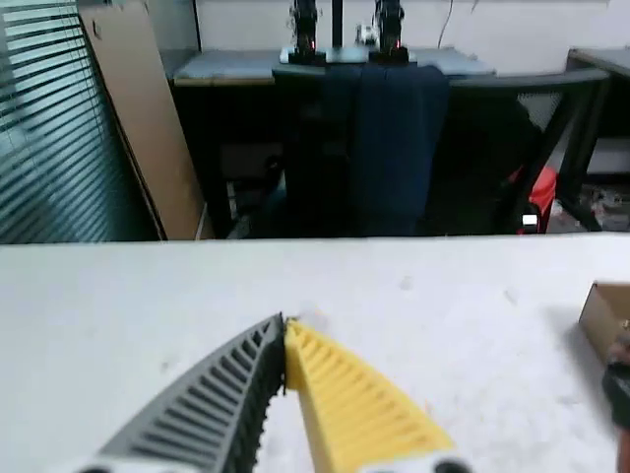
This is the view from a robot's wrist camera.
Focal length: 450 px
Give the depth of the box at (601,305) relative to the camera. Reply in plain English.
Answer:
Along the camera's viewing axis, the box at (601,305) is 0.360 m out.
Estimate the distance that separates the point at (599,257) and the box at (601,305). Reply in plain English.
Answer:
A straight line from the point at (599,257) to the box at (601,305) would be 0.138 m long.
What's the camera's distance to the point at (174,99)? Reply in plain English.
Answer:
The point at (174,99) appears at a camera distance of 1.038 m.
How far off is the point at (154,372) from whoever took this picture? Reply in plain English.
Answer:
The depth of the point at (154,372) is 0.327 m.
Tell me the distance from the viewpoint to the point at (592,191). Reply in plain English.
Answer:
The camera depth at the point at (592,191) is 1.762 m.
How far away from the viewer does the point at (598,30) sit? Reply in plain English.
Answer:
The range from the camera to the point at (598,30) is 1.468 m.
how far away is the point at (599,257) from the camera in this shot
Reply in plain English.
Answer:
Judging by eye, the point at (599,257) is 0.473 m from the camera.
From this vantage point, how far off is the point at (414,250)? Reply in plain English.
Answer:
The distance from the camera to the point at (414,250) is 0.455 m.
